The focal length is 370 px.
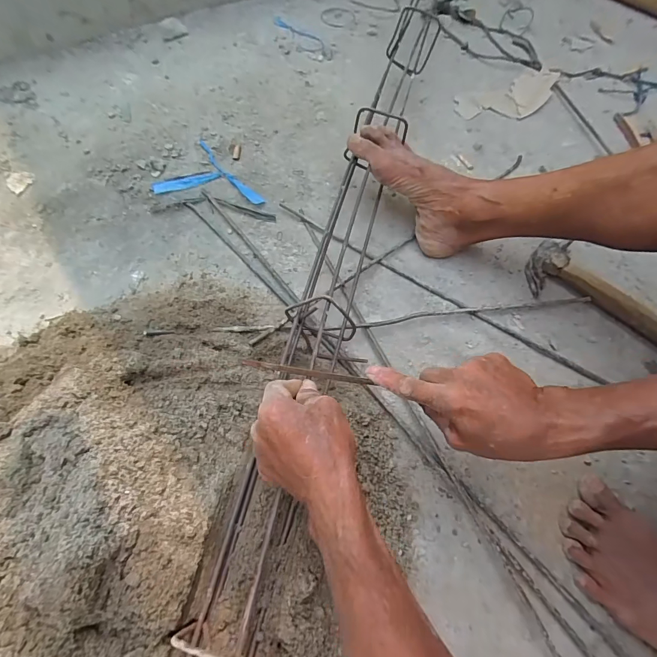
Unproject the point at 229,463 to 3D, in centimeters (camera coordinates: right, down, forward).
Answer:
(-9.8, 13.4, 36.6)

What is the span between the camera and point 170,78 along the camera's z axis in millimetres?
743

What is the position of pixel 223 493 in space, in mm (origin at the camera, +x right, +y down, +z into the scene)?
(-99, 156, 350)

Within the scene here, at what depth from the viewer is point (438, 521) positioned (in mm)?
404

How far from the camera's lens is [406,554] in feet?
1.264

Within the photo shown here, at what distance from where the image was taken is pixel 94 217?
583 mm

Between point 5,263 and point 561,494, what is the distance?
0.797m

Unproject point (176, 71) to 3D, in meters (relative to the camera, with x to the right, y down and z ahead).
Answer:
(-0.307, -0.520, 0.749)

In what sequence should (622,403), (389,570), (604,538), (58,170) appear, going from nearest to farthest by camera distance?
(389,570) → (622,403) → (604,538) → (58,170)

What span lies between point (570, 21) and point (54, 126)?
1.202m

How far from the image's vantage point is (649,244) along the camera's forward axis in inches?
15.17

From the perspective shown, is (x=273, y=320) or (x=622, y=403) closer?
(x=622, y=403)

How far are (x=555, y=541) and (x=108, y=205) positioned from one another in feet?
2.488

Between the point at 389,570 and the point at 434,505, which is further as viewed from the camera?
the point at 434,505

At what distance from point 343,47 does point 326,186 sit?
0.425 m

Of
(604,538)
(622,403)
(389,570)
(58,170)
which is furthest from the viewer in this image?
(58,170)

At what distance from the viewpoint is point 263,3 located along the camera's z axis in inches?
35.08

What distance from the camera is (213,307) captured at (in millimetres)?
505

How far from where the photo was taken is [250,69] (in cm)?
76.6

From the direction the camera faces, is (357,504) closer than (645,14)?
Yes

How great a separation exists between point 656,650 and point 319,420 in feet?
1.347

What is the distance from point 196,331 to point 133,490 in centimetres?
20.6

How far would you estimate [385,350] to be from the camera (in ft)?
1.633
